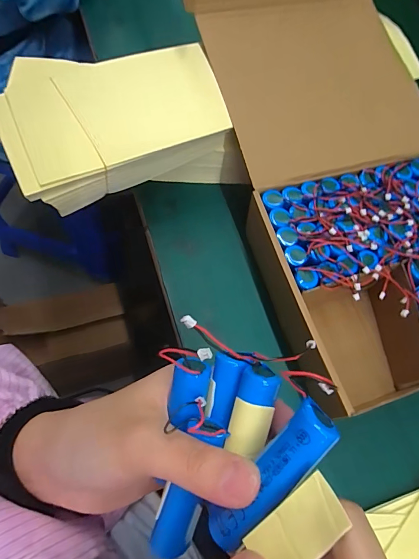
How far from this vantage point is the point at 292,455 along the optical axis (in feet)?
0.448

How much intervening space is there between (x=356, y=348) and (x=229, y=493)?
227 millimetres

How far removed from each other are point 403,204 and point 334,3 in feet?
0.767

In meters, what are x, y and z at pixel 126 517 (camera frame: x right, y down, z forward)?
(-0.072, 0.219, 0.342)

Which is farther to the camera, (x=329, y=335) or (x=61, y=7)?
(x=61, y=7)

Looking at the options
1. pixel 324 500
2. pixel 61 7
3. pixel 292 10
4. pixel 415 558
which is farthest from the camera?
pixel 61 7

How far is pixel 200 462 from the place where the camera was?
148 millimetres

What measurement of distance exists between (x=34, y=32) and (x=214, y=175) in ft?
1.387

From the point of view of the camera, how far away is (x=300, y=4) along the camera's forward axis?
36.3cm

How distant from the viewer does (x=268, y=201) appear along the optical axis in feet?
1.004

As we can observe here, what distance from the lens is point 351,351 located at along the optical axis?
12.71 inches

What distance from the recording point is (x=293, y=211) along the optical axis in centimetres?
30.6

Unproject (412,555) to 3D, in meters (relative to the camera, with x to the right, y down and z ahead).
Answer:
(0.150, 0.199, 0.249)

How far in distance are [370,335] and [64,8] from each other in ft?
1.895

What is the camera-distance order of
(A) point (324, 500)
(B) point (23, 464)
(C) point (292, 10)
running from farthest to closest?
1. (C) point (292, 10)
2. (B) point (23, 464)
3. (A) point (324, 500)

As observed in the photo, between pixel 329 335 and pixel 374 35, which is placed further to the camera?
pixel 374 35

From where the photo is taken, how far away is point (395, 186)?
0.313 meters

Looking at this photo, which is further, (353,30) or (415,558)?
(353,30)

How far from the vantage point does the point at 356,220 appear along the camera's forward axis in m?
0.297

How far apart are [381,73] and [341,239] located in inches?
10.73

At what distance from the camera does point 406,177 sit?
0.321 metres

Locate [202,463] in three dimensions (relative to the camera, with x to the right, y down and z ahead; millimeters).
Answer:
(-1, 74, 147)

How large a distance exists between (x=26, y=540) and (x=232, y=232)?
11.20 inches
